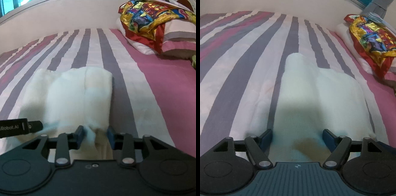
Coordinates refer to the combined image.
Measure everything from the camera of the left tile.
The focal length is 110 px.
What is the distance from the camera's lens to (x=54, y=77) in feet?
0.772

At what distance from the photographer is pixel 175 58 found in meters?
0.394

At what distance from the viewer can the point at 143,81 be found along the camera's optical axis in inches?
10.78

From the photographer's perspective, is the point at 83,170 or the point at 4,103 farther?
the point at 4,103

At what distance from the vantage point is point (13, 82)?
0.335 m

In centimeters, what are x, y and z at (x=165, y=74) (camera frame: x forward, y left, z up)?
(29.9, -21.3, 7.5)

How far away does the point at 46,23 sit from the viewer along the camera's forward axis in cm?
81.3

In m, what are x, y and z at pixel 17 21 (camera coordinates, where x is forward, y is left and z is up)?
(0.723, 0.817, 0.802)

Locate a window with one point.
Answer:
(8, 7)

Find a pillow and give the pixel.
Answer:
(189, 34)

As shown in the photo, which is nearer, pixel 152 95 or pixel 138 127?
pixel 138 127

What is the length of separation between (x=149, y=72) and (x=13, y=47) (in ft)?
4.413

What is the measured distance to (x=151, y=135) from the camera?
0.554 ft

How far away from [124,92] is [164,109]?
10.0 cm

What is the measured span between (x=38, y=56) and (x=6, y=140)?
0.467 meters

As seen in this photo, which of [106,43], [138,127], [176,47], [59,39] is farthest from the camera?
[59,39]

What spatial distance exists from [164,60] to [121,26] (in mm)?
417

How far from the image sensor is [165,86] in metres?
0.258

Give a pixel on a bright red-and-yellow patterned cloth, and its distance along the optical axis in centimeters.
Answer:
[151,19], 31.7 centimeters

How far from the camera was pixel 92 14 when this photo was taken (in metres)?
0.811
